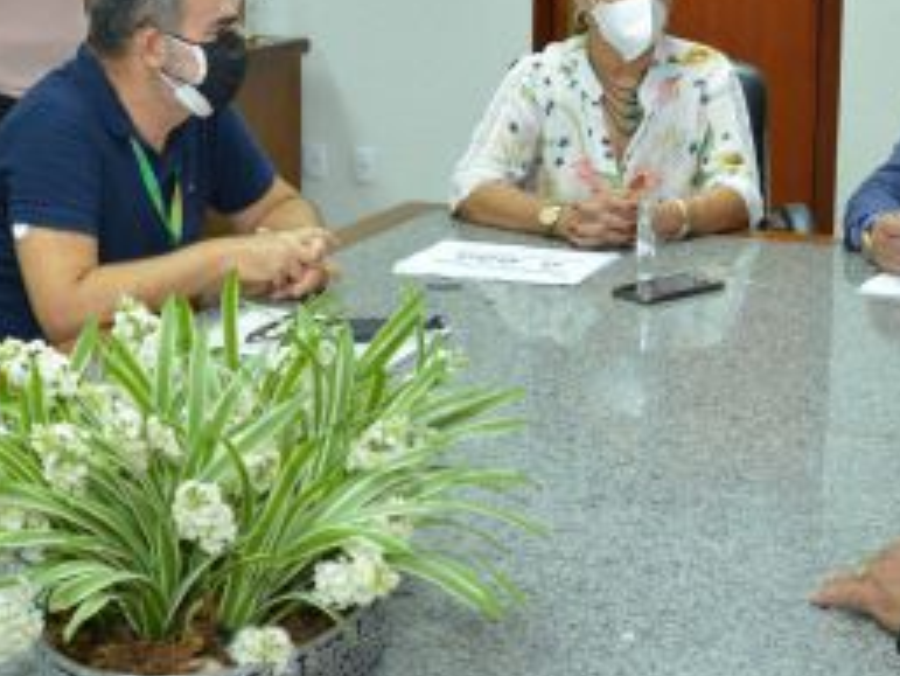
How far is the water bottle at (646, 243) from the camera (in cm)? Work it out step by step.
Edges: (646, 193), (646, 282)
True size ≈ 13.9 cm
Size in the image = 282 - 193 = 89 px
Focal length ≈ 1860 px
Distance from the camera = focal length * true size / size in the image = 1860 * 13.9 / 89 = 290.5 cm
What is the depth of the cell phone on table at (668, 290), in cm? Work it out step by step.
Edges: (612, 295), (723, 279)
True size ≈ 16.2 cm
Size in the image = sqrt((723 - 612)^2 + (295 - 279)^2) = 112 px
Distance from the camera = focal length * true size / size in the image = 1860 * 16.2 / 112 = 269.0 cm
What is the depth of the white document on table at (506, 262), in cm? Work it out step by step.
Edges: (406, 257), (602, 271)
True size ≈ 30.1 cm
Size in the image = sqrt((602 - 406)^2 + (271 - 257)^2) = 196 px
Distance from the camera = focal length * true size / size in the image = 1860 * 30.1 / 196 = 285.6 cm
